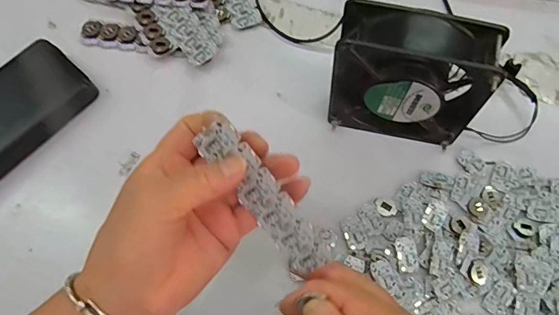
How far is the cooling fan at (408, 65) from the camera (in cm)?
33.7
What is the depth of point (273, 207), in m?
0.244
